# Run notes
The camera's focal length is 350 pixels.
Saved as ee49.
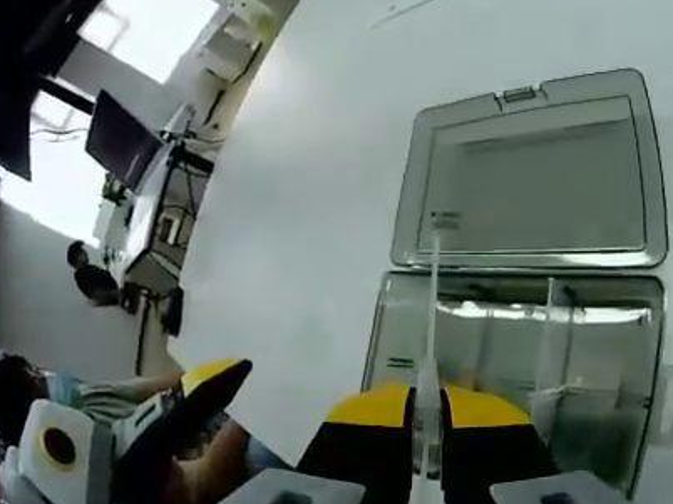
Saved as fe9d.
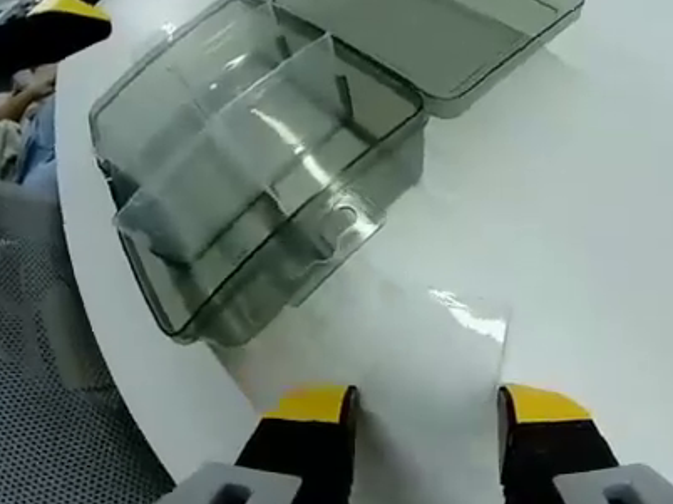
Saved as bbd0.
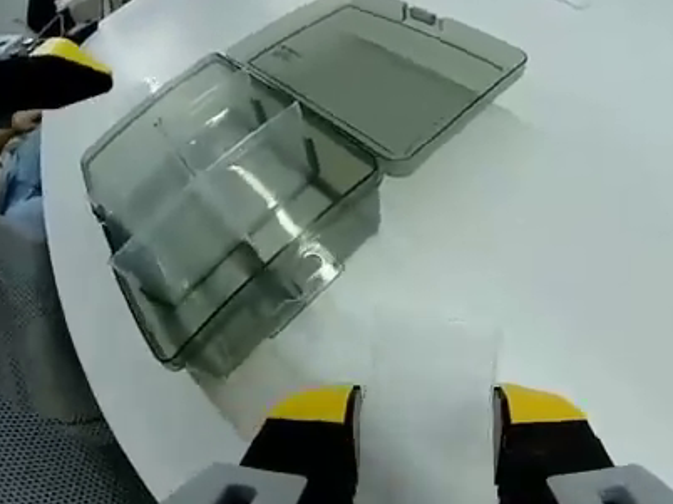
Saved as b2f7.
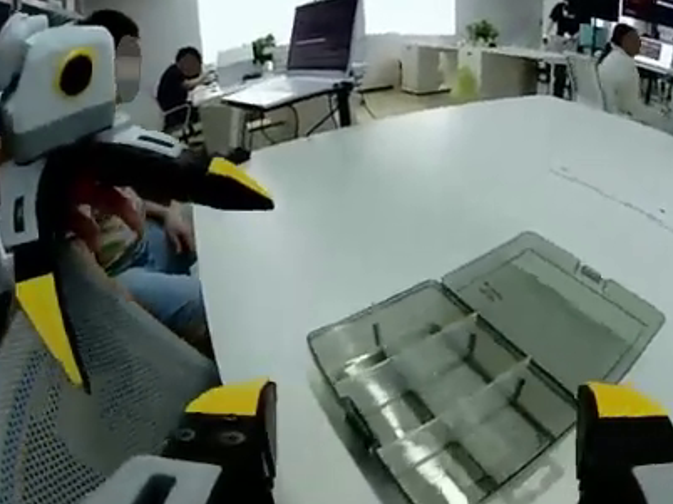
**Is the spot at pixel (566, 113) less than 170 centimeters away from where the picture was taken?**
Yep

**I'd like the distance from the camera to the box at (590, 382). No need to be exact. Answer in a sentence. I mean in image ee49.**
From where the picture was taken, the box at (590, 382) is about 15 centimeters away.

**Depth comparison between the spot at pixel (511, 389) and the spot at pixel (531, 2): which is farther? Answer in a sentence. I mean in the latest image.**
Between the spot at pixel (531, 2) and the spot at pixel (511, 389), the one that lies farther from the camera is the spot at pixel (531, 2).

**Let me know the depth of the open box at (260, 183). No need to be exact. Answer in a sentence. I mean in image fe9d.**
The z-distance from the camera to the open box at (260, 183) is 16 centimeters.

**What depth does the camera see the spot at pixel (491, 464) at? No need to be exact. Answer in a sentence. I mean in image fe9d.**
The range from the camera to the spot at pixel (491, 464) is 11 centimeters.

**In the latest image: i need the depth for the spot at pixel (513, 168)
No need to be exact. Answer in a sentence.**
The distance between the lens and the spot at pixel (513, 168) is 54 centimeters.

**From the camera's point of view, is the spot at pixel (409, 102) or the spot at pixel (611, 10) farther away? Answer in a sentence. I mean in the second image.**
From the camera's viewpoint, the farther of the spot at pixel (611, 10) and the spot at pixel (409, 102) is the spot at pixel (611, 10).

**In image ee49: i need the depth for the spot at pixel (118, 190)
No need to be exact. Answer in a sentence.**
In camera coordinates, the spot at pixel (118, 190) has a depth of 235 centimeters.

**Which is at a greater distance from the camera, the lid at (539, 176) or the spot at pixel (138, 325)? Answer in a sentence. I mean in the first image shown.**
Between the spot at pixel (138, 325) and the lid at (539, 176), the one that lies farther from the camera is the spot at pixel (138, 325).

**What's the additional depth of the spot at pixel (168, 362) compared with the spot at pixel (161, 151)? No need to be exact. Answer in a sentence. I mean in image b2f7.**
The spot at pixel (168, 362) is more remote from the camera than the spot at pixel (161, 151) by 6 centimeters.

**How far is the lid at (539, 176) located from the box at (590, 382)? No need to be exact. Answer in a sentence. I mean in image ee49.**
Measured point to point, the lid at (539, 176) and the box at (590, 382) are 12 centimeters apart.

